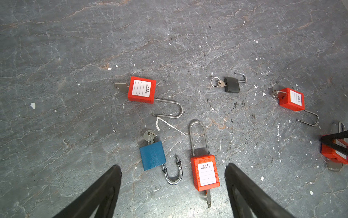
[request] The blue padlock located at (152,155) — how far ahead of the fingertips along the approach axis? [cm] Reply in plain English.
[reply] Estimated 8.1 cm.
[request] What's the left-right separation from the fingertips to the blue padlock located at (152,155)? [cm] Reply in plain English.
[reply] About 3.3 cm to the left.
